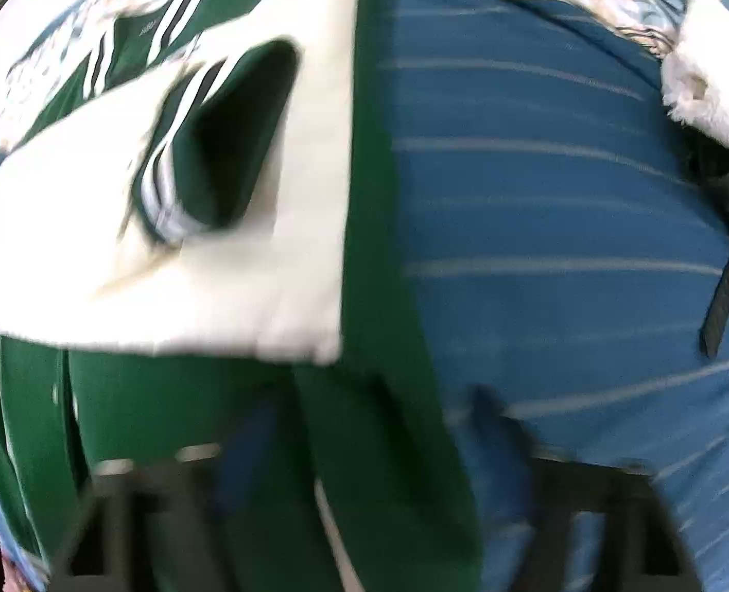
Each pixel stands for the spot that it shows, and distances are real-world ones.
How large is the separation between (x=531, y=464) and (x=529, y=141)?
141mm

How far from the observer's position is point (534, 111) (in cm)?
12.9

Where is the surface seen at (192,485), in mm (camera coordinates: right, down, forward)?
(-38, 41, 52)

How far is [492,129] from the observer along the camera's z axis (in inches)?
5.10

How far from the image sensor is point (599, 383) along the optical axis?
0.364 ft

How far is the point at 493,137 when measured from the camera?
12.9 centimetres

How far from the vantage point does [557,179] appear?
0.124 meters

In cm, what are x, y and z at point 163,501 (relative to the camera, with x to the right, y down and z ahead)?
(-4.6, 4.6, 4.9)

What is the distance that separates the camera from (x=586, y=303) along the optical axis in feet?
0.380

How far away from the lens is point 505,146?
128 mm

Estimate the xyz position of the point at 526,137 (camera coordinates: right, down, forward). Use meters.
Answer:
(0.079, -0.079, 0.127)

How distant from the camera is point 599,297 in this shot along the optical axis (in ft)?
0.379

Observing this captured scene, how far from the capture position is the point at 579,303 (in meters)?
0.116
